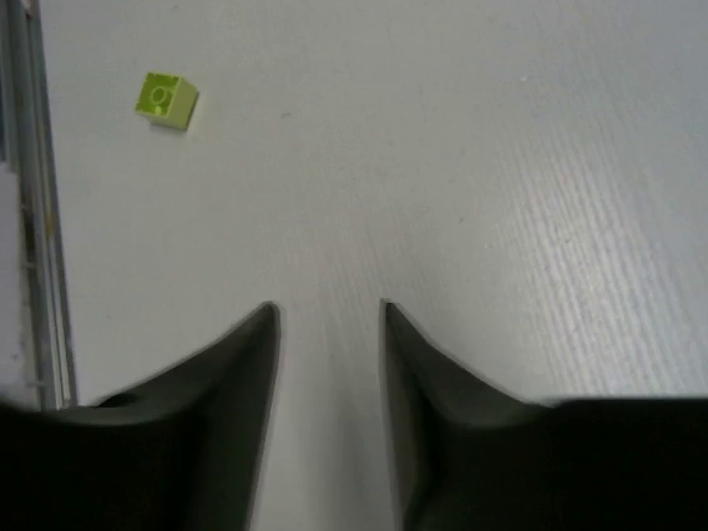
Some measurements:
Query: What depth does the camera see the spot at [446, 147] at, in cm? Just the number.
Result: 29.0
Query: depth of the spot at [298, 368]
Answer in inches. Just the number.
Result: 11.8
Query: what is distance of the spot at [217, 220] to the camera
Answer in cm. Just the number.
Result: 33.3
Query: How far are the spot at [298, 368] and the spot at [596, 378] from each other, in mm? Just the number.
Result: 166
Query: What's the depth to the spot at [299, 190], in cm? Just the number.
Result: 31.7
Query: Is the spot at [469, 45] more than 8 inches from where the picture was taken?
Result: yep
